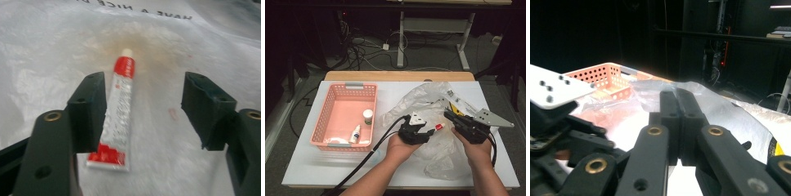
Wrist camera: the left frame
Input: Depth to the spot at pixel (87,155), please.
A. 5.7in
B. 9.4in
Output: A.
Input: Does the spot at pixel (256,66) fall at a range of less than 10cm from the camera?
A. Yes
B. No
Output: B.
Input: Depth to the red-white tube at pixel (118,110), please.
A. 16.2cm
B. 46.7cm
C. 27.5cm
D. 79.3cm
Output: A.
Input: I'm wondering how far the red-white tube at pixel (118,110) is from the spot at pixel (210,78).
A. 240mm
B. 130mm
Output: B.
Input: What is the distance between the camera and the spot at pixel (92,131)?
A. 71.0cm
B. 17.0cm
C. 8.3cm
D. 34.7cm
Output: C.
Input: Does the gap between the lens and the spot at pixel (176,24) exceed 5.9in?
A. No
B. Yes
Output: B.
